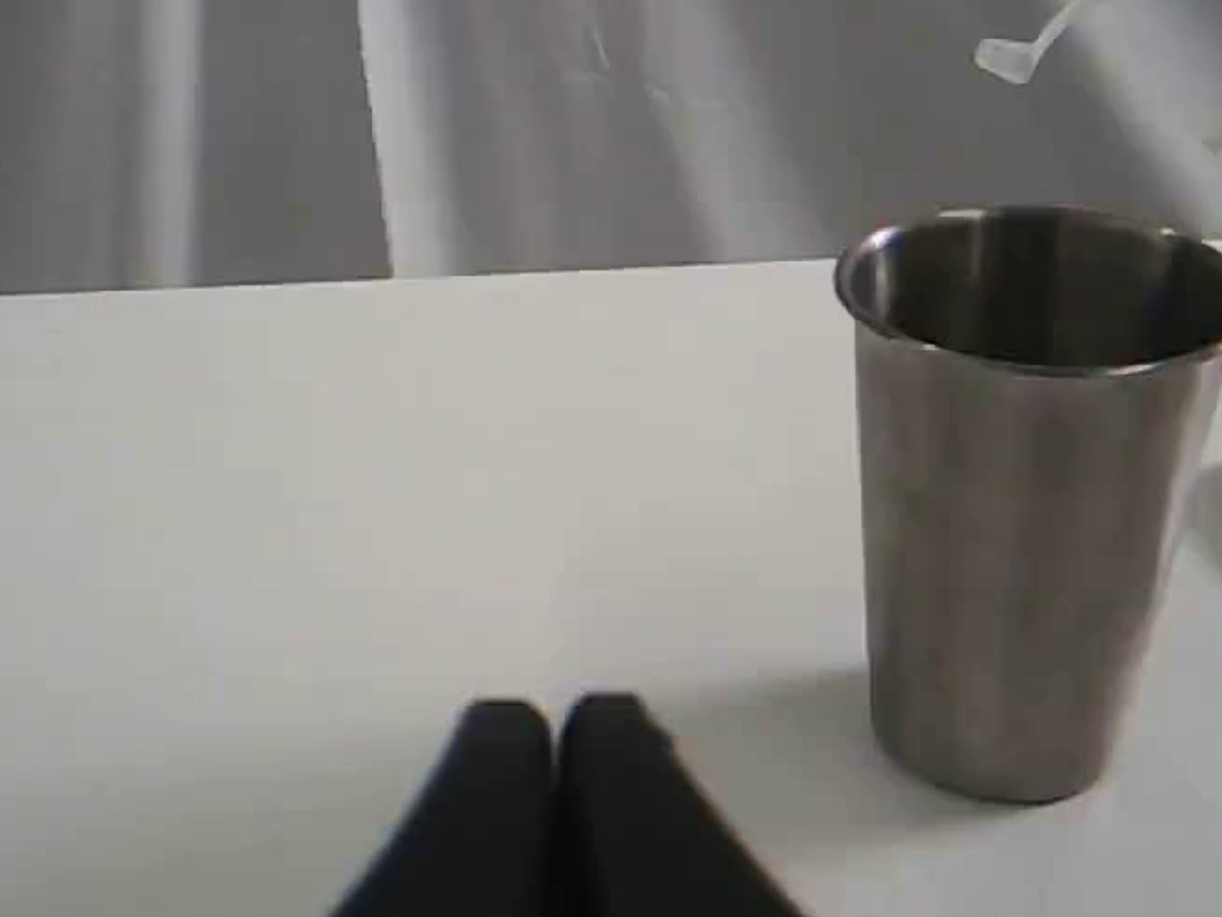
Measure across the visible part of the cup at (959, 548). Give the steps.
Real span ~ 13.1 cm
Edges: (889, 756), (1075, 210)
Span in pixels = sqrt((1075 - 889)**2 + (756 - 210)**2) = 577 px
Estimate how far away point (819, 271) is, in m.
0.628
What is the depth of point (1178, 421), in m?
0.324
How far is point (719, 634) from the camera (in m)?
0.432
